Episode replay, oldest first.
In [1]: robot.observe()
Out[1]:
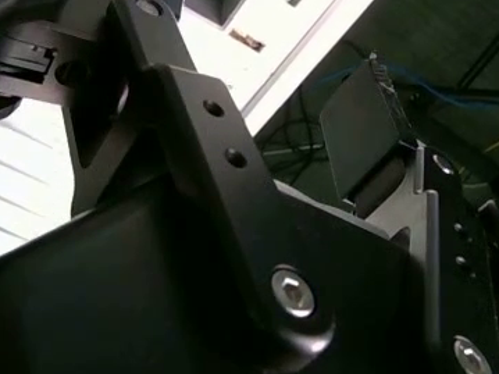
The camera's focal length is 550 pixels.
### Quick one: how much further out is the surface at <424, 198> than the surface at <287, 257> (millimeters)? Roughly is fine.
36 millimeters

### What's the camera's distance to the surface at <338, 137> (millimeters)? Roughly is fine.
154 millimeters

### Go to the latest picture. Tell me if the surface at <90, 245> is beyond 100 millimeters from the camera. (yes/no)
no

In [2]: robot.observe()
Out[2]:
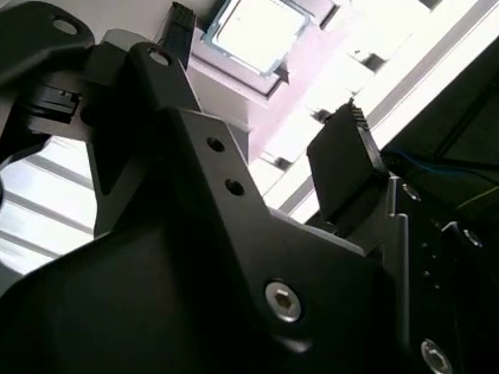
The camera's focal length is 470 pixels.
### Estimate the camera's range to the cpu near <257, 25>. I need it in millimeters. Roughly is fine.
208 millimeters

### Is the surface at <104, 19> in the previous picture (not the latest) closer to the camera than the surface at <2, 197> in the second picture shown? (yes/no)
no

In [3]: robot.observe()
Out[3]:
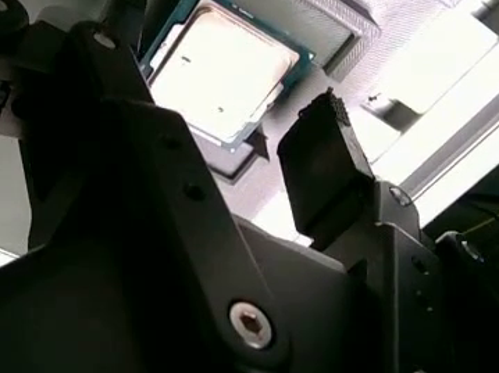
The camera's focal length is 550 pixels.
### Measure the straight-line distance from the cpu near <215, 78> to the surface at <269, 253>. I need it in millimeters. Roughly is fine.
71 millimeters

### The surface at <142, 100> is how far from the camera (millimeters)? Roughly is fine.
100 millimeters

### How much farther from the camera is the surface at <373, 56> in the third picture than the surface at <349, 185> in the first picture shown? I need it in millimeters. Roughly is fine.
21 millimeters

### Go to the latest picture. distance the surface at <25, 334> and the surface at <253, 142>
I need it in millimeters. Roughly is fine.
113 millimeters

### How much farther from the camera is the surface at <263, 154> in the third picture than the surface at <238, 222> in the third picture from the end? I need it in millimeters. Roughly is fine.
93 millimeters

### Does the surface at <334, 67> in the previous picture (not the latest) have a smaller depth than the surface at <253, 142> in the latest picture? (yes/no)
no

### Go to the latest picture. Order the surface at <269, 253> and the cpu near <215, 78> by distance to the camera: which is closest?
the surface at <269, 253>

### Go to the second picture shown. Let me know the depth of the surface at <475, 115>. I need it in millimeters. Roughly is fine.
1220 millimeters

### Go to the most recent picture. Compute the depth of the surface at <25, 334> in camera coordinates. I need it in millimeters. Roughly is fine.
61 millimeters

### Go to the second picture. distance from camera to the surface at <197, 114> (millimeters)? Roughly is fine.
97 millimeters

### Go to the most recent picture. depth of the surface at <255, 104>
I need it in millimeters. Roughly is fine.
158 millimeters

